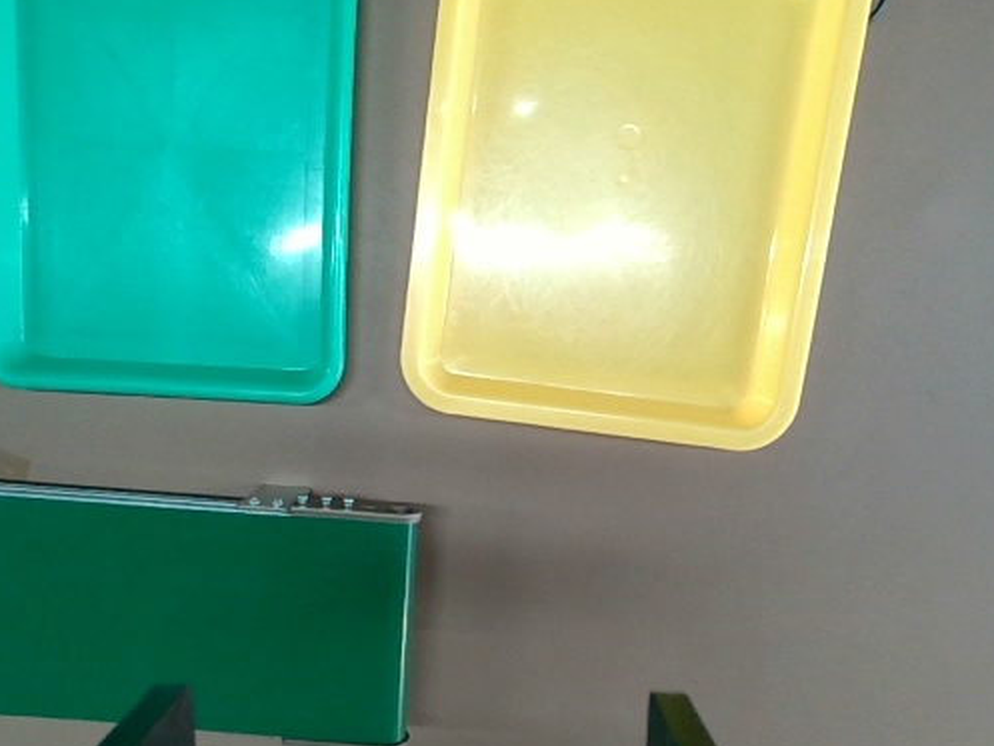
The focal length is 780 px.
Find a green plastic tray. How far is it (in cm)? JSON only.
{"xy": [161, 87], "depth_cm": 51.8}
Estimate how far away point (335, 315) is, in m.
0.522
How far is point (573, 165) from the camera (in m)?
0.517
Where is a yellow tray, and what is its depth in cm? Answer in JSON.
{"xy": [641, 101], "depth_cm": 51.0}
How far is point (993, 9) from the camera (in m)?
0.498
